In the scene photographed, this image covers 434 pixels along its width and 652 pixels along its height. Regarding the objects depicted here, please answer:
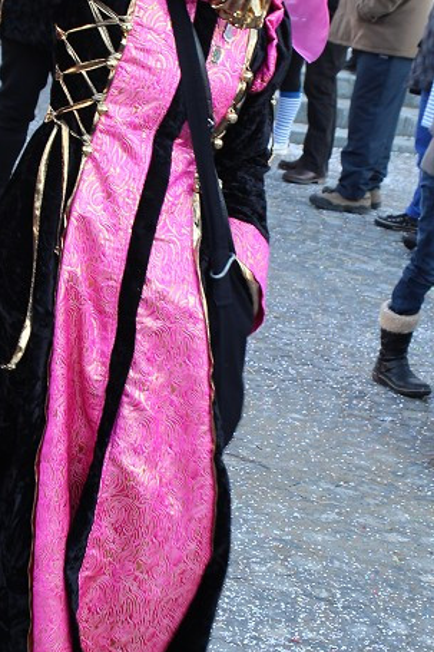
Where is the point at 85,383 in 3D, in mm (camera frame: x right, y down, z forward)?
(-273, 119, 3250)

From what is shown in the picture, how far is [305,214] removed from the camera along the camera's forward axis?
10363 mm

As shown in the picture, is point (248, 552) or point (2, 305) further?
point (248, 552)

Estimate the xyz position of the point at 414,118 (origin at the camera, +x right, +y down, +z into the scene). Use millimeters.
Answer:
(1883, -1977, 14968)

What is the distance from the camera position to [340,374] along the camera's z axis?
709 cm

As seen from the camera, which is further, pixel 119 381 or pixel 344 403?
pixel 344 403

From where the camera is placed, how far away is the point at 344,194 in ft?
34.8

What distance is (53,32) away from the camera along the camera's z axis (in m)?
3.32

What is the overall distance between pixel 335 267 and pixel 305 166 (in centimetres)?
255

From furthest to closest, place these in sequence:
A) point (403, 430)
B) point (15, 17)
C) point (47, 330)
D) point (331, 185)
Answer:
1. point (331, 185)
2. point (15, 17)
3. point (403, 430)
4. point (47, 330)

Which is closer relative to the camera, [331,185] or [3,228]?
[3,228]

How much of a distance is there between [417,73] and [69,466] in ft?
23.0

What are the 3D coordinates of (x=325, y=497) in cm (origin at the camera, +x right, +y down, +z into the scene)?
(39, 62, 561)

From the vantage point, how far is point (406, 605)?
482cm

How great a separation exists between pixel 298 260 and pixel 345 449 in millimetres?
3037

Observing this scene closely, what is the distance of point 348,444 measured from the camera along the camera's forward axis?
20.4 feet

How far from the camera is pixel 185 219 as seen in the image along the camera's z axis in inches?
130

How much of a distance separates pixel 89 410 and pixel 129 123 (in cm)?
60

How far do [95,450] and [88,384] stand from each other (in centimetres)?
14

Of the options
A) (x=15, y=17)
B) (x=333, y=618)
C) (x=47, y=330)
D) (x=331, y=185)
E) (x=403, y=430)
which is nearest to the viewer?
(x=47, y=330)

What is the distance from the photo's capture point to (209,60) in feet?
10.9

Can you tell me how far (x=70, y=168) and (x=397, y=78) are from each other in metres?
7.23

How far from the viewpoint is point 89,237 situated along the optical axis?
322 centimetres
